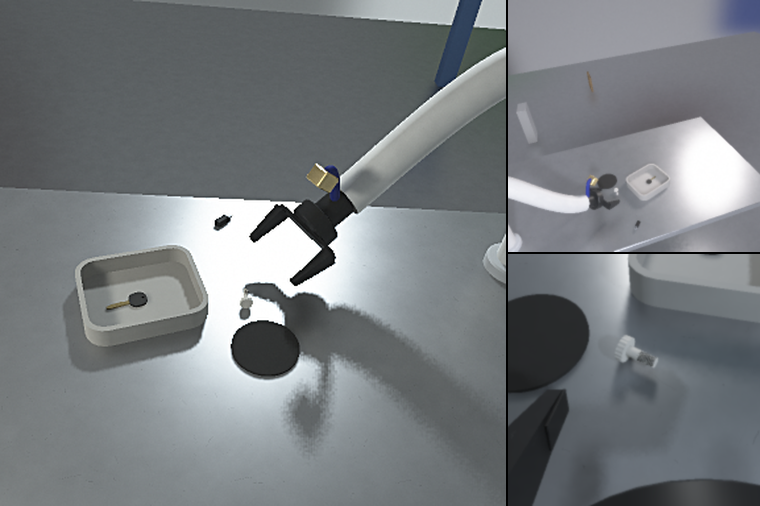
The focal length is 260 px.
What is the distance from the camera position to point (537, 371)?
0.192 m

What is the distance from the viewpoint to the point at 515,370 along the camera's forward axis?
0.633 ft

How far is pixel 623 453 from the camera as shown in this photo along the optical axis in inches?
6.55

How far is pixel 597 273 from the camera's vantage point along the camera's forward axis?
24.5 cm

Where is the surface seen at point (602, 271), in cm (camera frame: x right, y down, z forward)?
(-3.0, -10.6, 24.6)

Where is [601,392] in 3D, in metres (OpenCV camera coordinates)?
(-0.022, 0.008, 0.186)

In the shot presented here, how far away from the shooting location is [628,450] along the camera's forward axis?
0.548 ft

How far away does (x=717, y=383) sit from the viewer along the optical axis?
0.607 ft

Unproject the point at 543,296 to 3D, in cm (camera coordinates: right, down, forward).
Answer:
(-7.9, -7.3, 22.7)

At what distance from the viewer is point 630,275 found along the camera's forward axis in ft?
0.698

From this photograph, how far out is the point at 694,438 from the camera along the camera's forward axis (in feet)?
0.552

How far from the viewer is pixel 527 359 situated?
7.75 inches
